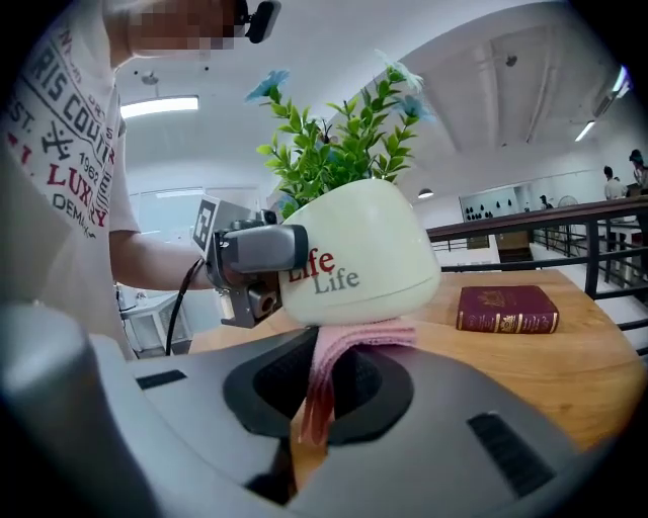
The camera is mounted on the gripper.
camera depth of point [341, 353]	8 cm
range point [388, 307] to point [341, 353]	4 cm
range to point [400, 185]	496 cm
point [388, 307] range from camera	8 cm
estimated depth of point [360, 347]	8 cm
